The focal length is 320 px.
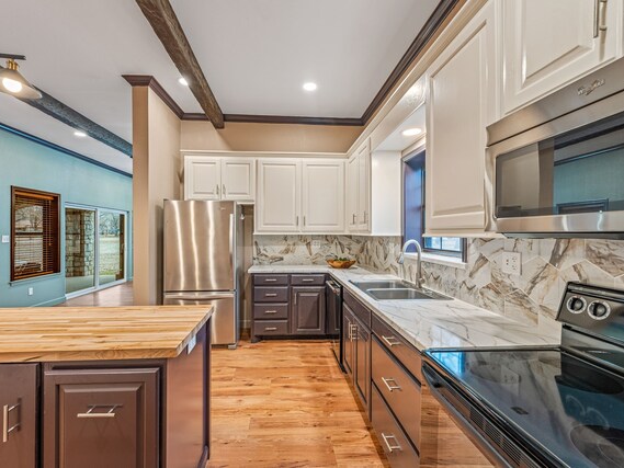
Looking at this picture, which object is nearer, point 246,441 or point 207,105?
point 246,441

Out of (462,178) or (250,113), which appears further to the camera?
(250,113)

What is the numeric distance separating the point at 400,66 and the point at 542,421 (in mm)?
2877

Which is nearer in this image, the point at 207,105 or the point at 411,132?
the point at 411,132

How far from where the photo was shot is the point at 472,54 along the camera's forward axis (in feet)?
4.57

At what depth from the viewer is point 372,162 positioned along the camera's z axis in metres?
3.11

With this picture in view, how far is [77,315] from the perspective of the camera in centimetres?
155

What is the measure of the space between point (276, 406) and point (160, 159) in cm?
271

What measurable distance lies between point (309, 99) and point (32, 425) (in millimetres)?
3542

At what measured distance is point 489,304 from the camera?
1819mm

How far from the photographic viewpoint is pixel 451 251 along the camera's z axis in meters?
2.48

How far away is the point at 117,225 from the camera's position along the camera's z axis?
24.7ft

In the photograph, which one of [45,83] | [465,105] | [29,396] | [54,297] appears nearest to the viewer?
[29,396]

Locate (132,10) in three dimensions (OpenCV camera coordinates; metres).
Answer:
(-1.25, -1.55, 2.15)

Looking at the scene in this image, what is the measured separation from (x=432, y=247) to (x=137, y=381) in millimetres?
2412

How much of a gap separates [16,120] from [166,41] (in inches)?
134

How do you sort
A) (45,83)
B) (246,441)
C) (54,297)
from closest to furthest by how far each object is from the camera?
(246,441) → (45,83) → (54,297)

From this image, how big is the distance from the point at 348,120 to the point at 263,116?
3.72ft

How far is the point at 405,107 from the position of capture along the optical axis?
2203 mm

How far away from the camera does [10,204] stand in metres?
4.43

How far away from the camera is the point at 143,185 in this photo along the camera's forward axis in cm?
306

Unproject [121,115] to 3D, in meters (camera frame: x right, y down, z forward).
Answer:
(-2.50, -1.55, 4.05)

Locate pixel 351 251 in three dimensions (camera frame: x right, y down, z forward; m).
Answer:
(0.53, 0.24, 4.38)
